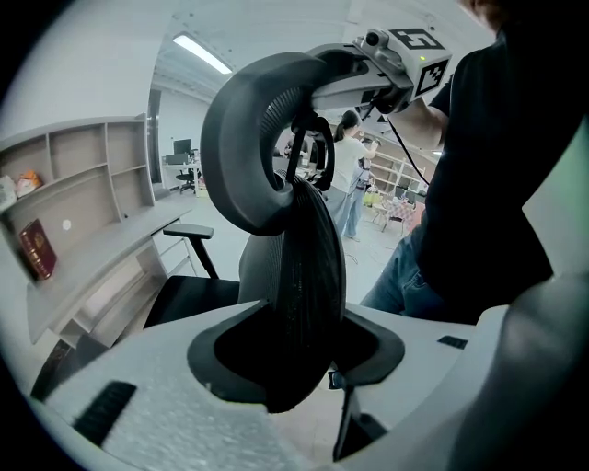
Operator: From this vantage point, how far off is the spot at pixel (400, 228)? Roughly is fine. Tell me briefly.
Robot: Approximately 292 centimetres.
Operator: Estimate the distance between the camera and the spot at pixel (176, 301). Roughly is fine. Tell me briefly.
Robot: About 52 centimetres from the camera.
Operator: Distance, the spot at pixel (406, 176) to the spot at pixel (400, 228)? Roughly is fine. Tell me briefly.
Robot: Around 280 centimetres, point to point.
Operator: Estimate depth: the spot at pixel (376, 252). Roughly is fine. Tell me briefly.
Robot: Roughly 201 centimetres.
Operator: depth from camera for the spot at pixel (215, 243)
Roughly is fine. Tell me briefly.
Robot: 167 centimetres, roughly.
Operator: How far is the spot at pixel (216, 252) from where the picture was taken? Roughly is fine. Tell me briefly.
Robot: Looks like 153 centimetres.
